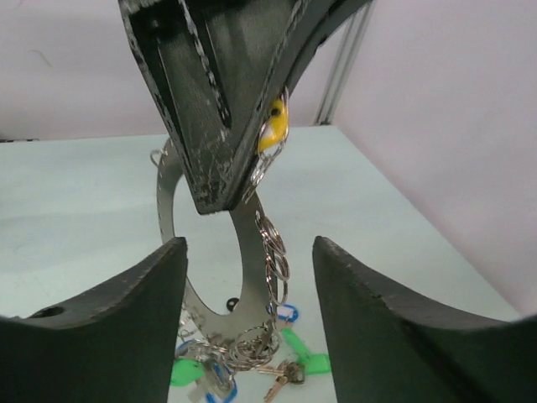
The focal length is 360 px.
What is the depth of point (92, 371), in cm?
6.2
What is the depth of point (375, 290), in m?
0.088
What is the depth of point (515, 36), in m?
0.509
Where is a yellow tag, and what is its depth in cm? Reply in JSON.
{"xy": [276, 126], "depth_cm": 13.8}
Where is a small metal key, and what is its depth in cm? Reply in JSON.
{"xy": [281, 379], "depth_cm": 39.7}
